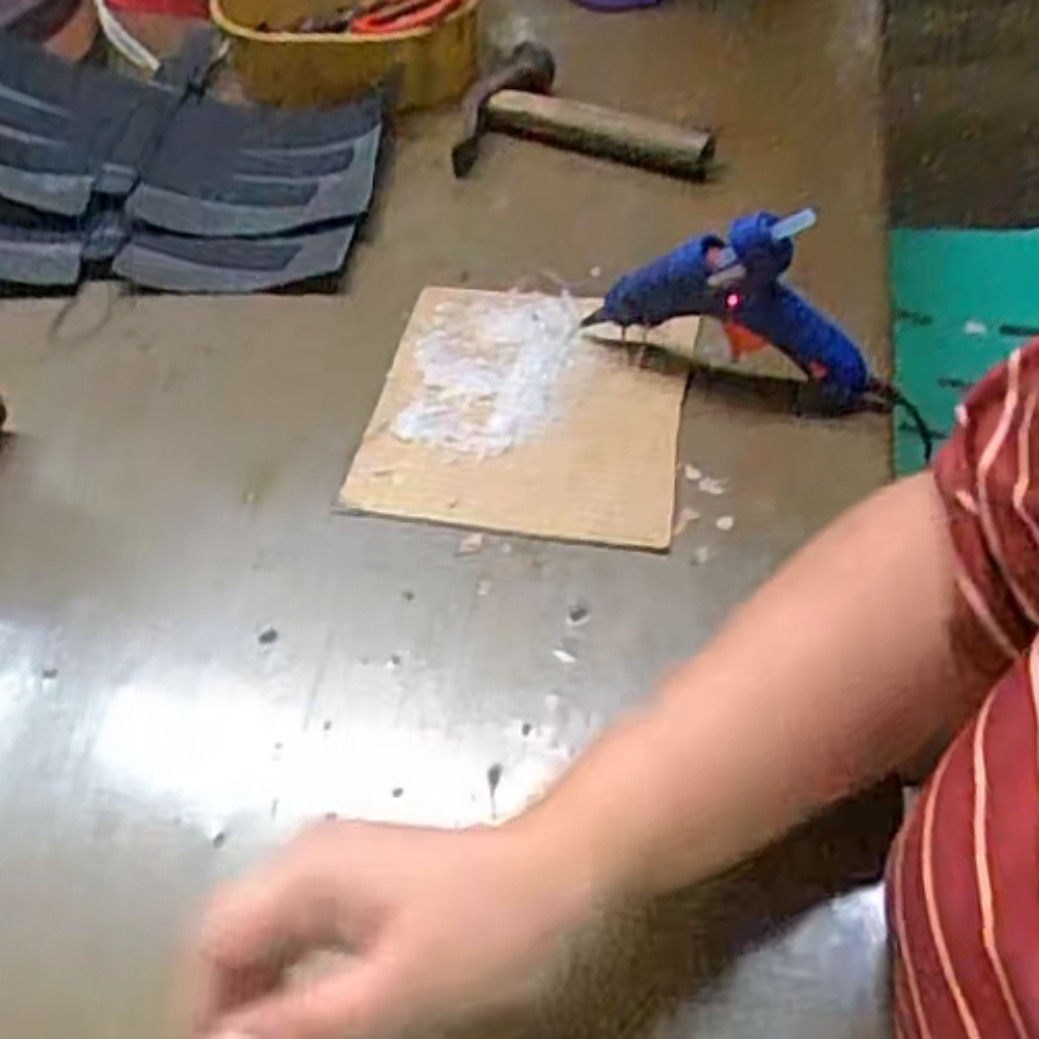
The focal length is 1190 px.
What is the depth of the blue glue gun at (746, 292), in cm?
58.9
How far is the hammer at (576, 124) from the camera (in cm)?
79.8
